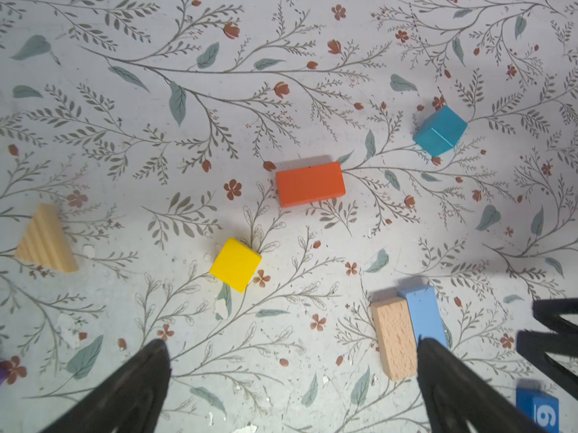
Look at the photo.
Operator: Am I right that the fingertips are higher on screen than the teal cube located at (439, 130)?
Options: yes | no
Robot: no
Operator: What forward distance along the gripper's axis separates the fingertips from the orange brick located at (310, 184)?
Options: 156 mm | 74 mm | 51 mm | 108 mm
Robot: 156 mm
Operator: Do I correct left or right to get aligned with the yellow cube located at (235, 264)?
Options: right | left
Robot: left
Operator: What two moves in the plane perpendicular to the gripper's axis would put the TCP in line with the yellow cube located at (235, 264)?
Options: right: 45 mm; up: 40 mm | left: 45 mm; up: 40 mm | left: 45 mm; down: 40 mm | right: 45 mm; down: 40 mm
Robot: left: 45 mm; down: 40 mm
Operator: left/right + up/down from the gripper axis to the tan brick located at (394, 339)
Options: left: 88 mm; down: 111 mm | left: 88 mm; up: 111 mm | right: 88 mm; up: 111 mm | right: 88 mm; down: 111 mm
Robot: right: 88 mm; down: 111 mm
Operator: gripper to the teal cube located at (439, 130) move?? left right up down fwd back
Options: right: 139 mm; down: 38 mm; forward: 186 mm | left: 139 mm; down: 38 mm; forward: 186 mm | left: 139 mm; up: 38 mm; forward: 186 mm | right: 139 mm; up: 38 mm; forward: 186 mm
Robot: right: 139 mm; up: 38 mm; forward: 186 mm
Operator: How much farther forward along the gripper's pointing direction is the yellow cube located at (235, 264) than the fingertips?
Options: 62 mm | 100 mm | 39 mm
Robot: 100 mm
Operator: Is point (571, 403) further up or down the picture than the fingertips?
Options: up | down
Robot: down
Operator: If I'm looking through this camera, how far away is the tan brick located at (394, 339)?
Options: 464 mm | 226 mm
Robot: 226 mm
